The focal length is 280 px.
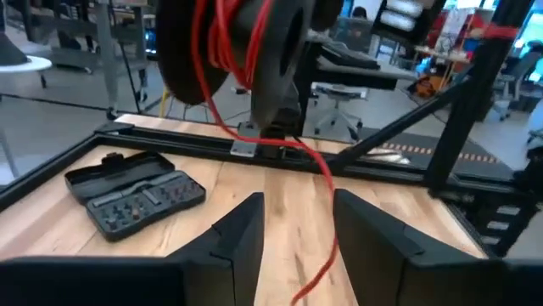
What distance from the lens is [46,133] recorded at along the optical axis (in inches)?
82.53

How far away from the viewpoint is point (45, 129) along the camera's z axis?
213.6 cm

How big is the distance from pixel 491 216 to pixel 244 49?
73.6 centimetres

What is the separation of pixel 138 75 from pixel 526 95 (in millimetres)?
5292

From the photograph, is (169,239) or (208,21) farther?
(169,239)

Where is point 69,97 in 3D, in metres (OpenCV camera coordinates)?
(-2.102, -0.598, 2.794)

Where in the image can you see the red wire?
[326,170]

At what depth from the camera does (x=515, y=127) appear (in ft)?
12.674

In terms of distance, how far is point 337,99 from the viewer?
2.867 meters

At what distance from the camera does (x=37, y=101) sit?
2603mm

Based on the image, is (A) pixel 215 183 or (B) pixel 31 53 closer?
(A) pixel 215 183

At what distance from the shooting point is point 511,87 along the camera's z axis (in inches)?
151.37

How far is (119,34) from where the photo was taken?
278.4 cm

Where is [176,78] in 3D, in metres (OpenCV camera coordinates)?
(-0.036, -0.028, 0.101)

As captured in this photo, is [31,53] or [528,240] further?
[31,53]

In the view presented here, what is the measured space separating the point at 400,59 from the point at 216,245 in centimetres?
581.4

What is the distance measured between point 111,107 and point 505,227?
2.880 meters

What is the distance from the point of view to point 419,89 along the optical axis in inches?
181.04
